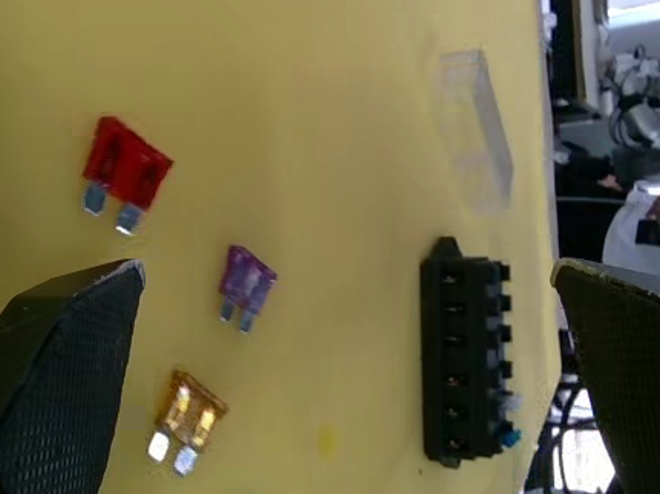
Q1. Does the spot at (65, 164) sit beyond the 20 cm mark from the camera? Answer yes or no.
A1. no

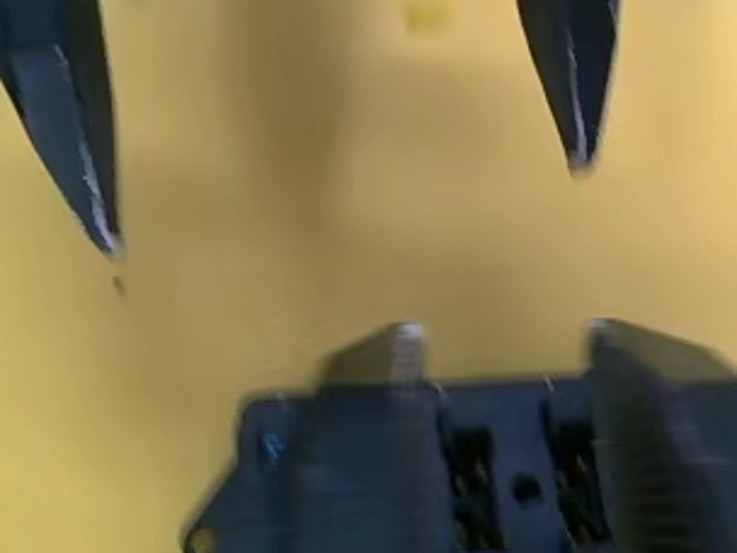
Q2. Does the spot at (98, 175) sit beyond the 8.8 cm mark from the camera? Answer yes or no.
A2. yes

